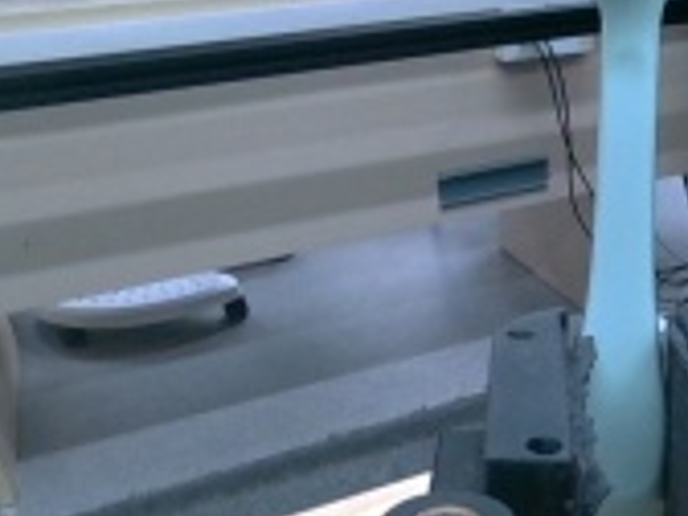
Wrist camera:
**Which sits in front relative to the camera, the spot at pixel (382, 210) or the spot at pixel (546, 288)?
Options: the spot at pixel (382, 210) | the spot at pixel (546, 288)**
the spot at pixel (382, 210)

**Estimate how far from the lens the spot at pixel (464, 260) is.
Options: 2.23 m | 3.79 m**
2.23 m

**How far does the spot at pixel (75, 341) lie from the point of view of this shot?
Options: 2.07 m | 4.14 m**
2.07 m

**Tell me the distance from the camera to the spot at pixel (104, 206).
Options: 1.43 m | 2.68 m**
1.43 m

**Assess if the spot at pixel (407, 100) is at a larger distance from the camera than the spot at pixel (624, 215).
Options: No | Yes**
Yes

